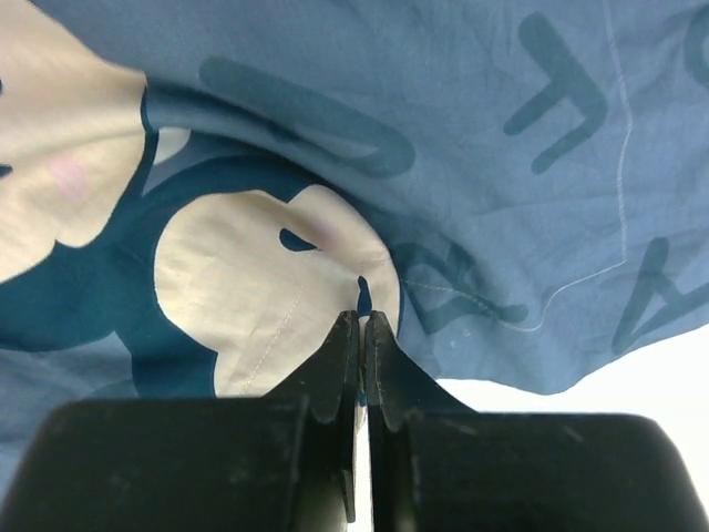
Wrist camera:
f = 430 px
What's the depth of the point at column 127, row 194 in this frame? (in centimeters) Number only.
14.1
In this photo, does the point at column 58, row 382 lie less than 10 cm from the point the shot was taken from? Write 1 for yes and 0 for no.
0
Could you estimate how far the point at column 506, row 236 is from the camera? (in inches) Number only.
7.4
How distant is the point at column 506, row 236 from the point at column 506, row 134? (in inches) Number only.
1.7
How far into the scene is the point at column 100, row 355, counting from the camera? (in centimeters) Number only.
16.3
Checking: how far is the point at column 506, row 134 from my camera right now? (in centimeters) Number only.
17.4
